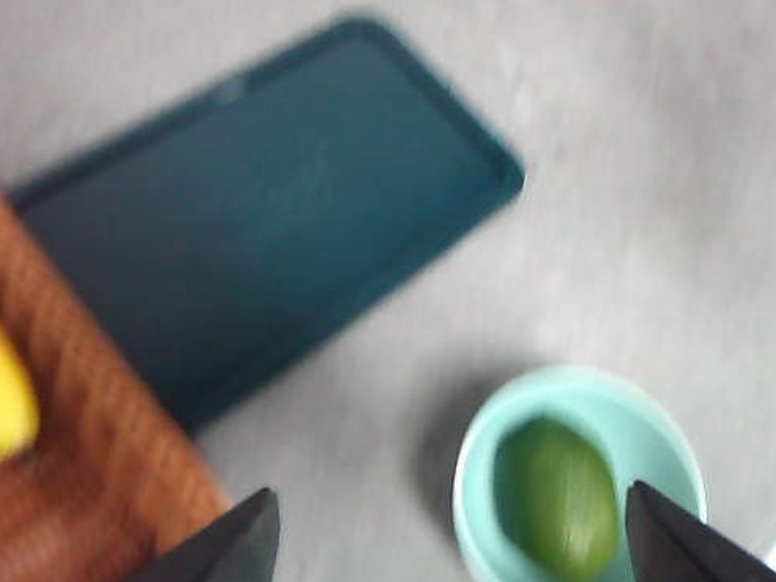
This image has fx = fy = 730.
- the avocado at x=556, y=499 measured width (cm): 7.8
